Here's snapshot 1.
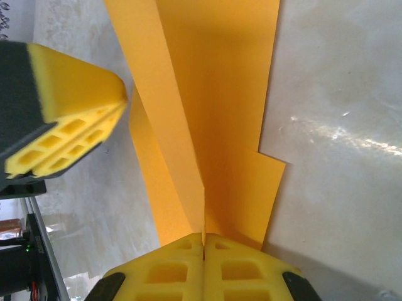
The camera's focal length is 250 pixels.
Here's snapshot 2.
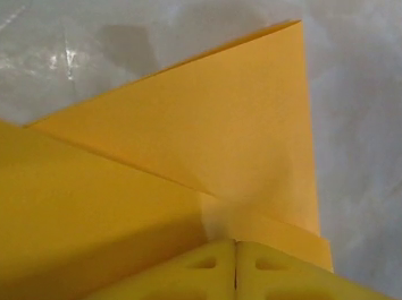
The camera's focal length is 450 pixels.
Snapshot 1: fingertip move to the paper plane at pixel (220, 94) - Right 1 centimeter, up 5 centimeters, forward 3 centimeters.
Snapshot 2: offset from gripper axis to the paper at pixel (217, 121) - Left 0 centimeters, up 3 centimeters.
